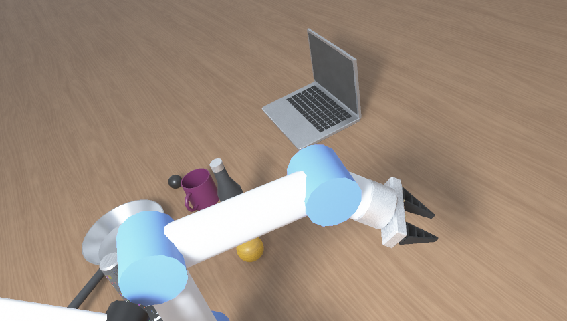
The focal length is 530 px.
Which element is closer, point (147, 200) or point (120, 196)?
point (147, 200)

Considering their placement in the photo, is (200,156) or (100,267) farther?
(200,156)

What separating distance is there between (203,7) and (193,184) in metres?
1.574

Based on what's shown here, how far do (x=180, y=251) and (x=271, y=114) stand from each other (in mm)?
1041

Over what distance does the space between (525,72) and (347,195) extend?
3.264 ft

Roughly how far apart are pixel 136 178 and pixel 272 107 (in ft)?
1.648

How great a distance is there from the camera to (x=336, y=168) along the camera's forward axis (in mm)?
820

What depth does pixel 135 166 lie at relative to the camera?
176.7 cm

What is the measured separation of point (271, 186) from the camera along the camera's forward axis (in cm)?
81.4

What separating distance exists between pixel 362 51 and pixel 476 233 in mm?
970

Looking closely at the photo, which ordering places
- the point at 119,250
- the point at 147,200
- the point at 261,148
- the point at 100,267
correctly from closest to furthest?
the point at 119,250 < the point at 100,267 < the point at 147,200 < the point at 261,148

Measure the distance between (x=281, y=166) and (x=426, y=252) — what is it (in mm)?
534

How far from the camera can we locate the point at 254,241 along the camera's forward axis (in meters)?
1.245

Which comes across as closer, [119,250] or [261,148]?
[119,250]

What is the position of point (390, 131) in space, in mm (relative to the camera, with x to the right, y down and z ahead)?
(305, -83, 1514)

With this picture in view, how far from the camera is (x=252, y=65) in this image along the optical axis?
2101mm

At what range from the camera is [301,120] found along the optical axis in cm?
166.7

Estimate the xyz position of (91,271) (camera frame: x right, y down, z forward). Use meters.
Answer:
(-0.513, 0.296, 1.418)

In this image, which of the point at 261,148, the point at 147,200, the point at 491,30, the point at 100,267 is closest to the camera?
the point at 100,267

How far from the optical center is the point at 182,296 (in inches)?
30.99

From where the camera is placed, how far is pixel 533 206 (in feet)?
3.801

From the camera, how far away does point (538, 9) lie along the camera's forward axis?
1.797 metres

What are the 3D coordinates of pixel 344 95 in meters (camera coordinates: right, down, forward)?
(0.187, -0.201, 1.631)
